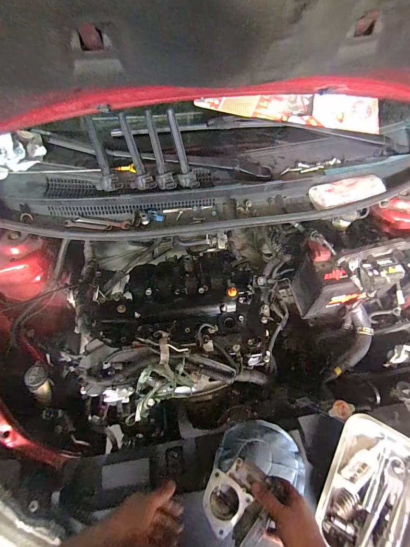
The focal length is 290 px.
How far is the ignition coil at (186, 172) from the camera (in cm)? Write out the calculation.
Edge pixels: (167, 110), (194, 188)
Physical size ≈ 19.6 cm
Size in pixels = √((194 - 167)² + (188 - 110)²) = 83 px
Distance = focal length × physical size / size in pixels = 290 × 19.6 / 83 = 68.5 cm
